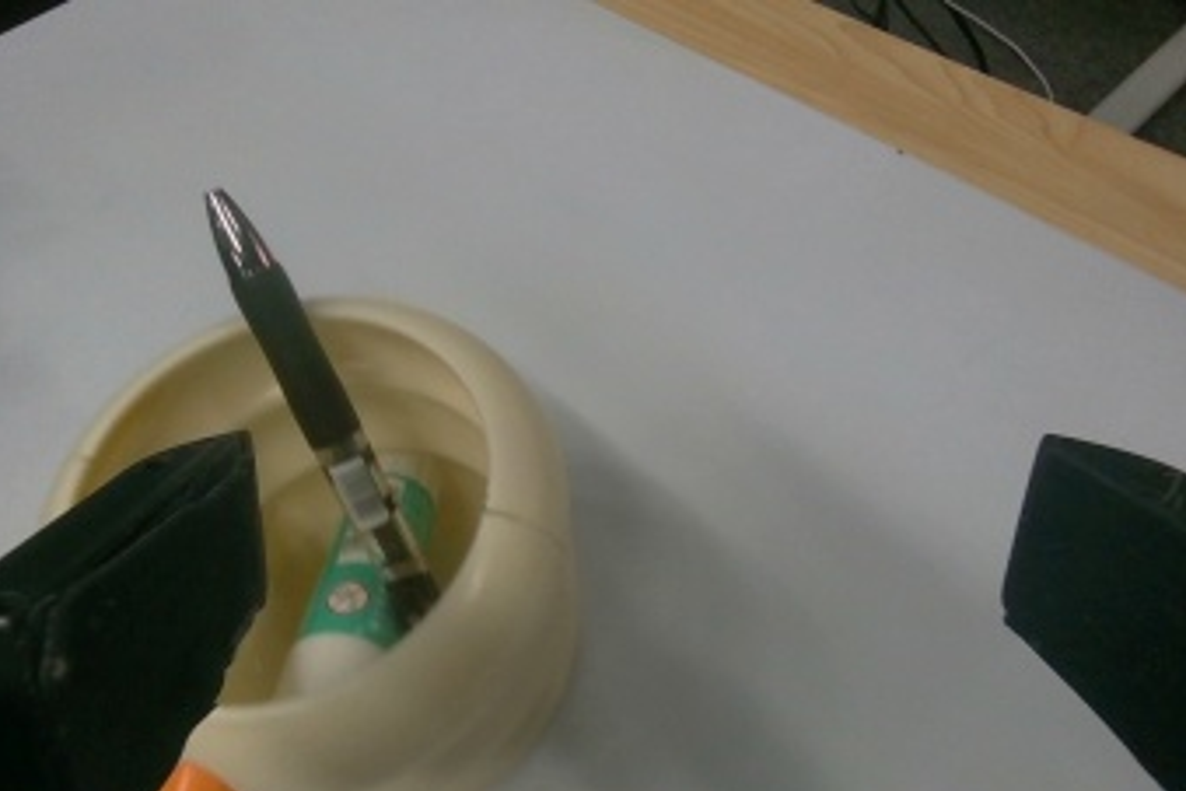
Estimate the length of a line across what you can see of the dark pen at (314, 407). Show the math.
Real span ≈ 1.1 cm
Opposite edges: (295, 417), (346, 392)
Span in the image = √((346 − 295)² + (417 − 392)²) = 57 px
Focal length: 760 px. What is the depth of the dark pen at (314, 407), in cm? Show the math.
Depth = focal length × real span ÷ span in the image = 760 × 1.1 ÷ 57 = 14.7 cm
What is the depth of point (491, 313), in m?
0.281
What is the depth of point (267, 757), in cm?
12.0
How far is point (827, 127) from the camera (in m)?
0.321
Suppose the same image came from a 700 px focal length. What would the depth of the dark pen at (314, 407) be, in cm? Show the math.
Depth = focal length × real span ÷ span in the image = 700 × 1.1 ÷ 57 = 13.5 cm
